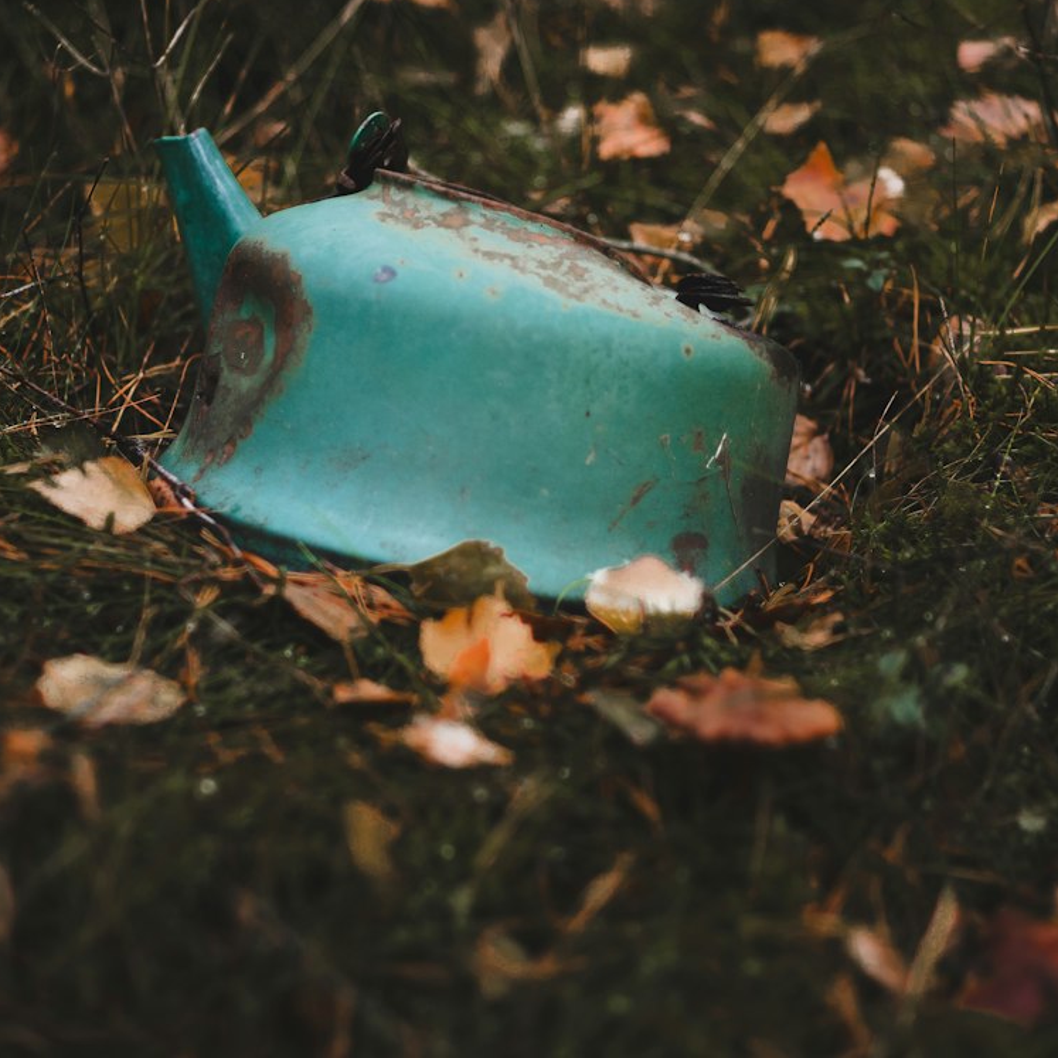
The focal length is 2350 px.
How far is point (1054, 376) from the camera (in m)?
0.88
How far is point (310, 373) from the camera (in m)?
0.76
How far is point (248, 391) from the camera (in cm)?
77.8
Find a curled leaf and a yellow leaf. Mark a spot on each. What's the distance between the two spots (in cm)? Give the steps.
Curled leaf: at (744, 710), depth: about 65.8 cm
Yellow leaf: at (106, 691), depth: about 67.0 cm
Gap across the image: about 18.0 cm
Depth gap = 67.0 - 65.8 = 1.2 cm
Straight-line distance = sqrt(gap across the image^2 + depth gap^2) = sqrt(18.0^2 + 1.2^2) = 18.0 cm
